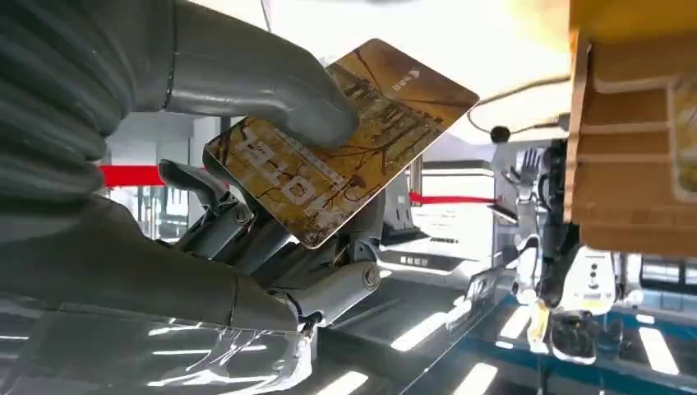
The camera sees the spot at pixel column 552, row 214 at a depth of 1963 millimetres.
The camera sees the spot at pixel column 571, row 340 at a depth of 1984 millimetres.
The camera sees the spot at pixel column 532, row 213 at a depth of 1937 millimetres.
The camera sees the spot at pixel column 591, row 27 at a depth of 129 millimetres.
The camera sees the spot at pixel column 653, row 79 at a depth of 122 millimetres.
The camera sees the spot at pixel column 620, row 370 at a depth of 3699 millimetres.
